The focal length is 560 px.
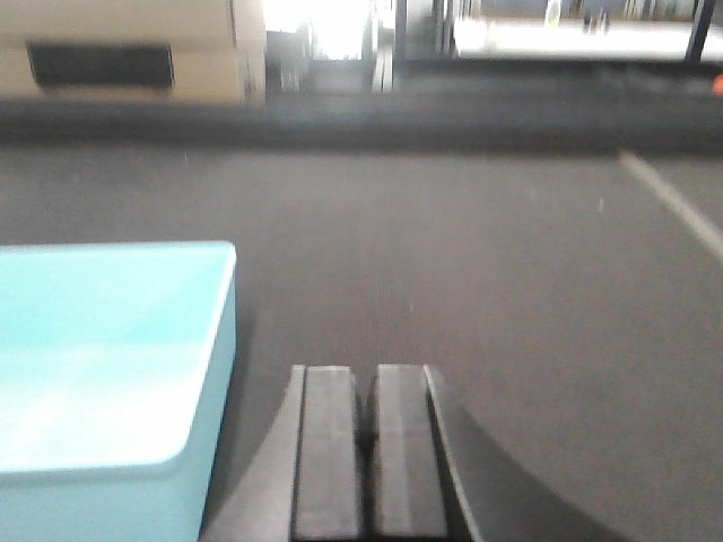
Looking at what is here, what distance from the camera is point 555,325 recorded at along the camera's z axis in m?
0.542

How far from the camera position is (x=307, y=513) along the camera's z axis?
7.4 centimetres

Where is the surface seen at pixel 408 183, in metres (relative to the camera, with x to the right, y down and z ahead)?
(0.072, -0.105, 0.837)

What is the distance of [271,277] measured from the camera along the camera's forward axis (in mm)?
623

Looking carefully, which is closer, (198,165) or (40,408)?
(40,408)

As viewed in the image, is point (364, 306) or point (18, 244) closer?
point (364, 306)

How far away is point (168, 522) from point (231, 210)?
49.8 centimetres

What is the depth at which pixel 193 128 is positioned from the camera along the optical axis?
0.963 metres

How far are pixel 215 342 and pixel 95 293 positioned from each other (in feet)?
0.567

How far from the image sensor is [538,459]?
40.8cm

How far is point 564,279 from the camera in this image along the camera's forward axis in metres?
0.613

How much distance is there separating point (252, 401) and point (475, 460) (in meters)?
0.402

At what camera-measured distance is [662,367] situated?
49.0cm

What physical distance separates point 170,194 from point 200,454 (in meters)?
0.528

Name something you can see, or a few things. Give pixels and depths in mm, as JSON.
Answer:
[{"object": "bin", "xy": [106, 363], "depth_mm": 496}]

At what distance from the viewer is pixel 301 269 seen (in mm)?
636

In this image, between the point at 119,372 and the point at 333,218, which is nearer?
the point at 119,372

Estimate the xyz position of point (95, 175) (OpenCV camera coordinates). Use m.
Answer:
(-0.410, -0.121, 0.871)
